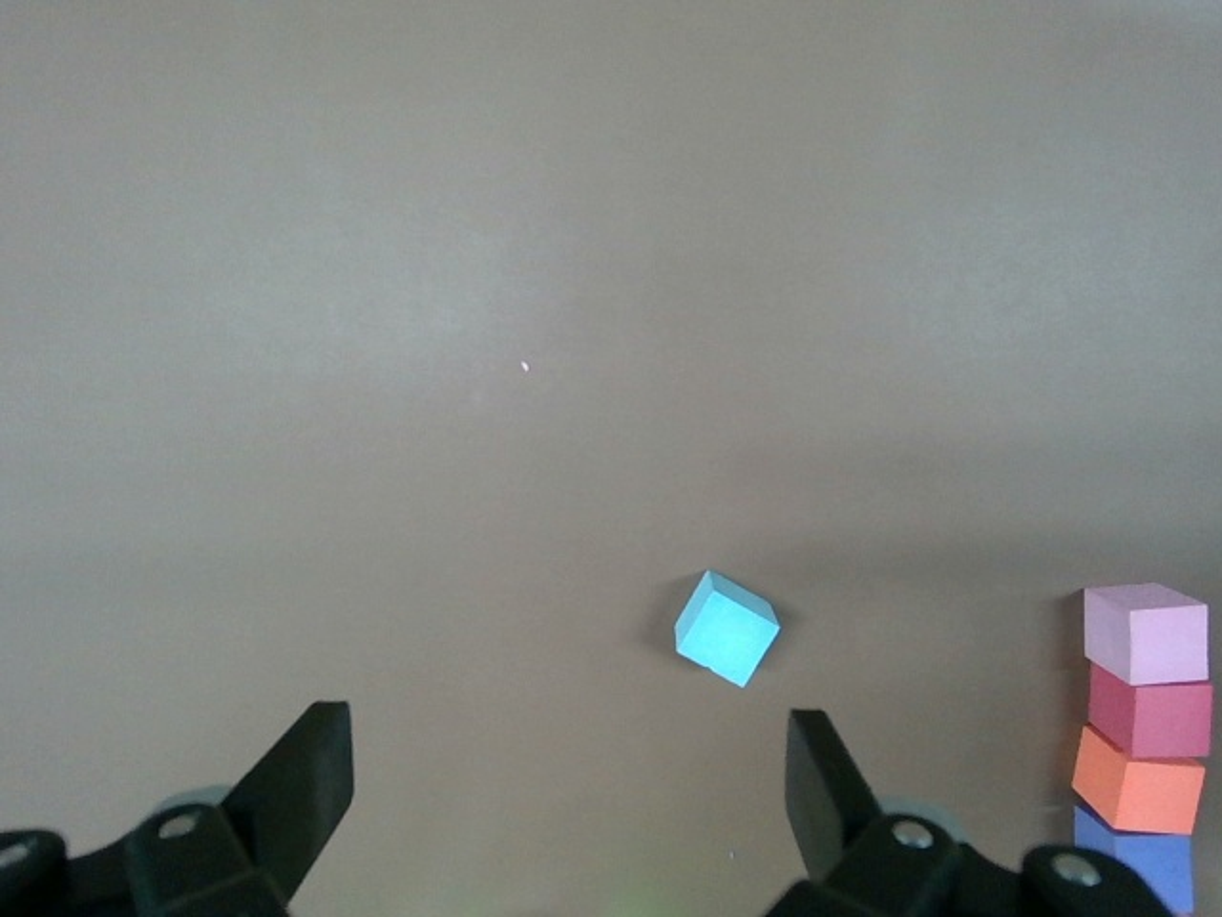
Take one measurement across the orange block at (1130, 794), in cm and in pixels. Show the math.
True span: about 6.3 cm
Edges: (1118, 832), (1142, 761)
Apparent span = sqrt((1142 - 1118)^2 + (832 - 761)^2) = 75 px
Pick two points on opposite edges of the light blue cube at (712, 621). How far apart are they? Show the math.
True span: about 7.5 cm
Edges: (684, 605), (765, 651)
Apparent span = sqrt((765 - 684)^2 + (651 - 605)^2) = 93 px
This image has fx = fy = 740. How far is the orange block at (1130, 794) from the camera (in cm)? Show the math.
Distance from the camera = focal length * true span / apparent span = 740 * 6.3 / 75 = 62.2 cm
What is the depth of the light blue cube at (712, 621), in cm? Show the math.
Distance from the camera = focal length * true span / apparent span = 740 * 7.5 / 93 = 59.7 cm
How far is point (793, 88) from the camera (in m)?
0.581
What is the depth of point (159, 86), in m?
0.598
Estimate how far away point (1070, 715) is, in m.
0.644
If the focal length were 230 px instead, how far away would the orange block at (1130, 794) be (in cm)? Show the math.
Distance from the camera = focal length * true span / apparent span = 230 * 6.3 / 75 = 19.3 cm
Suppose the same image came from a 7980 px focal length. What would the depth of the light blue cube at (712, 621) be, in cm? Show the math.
Distance from the camera = focal length * true span / apparent span = 7980 * 7.5 / 93 = 643.5 cm
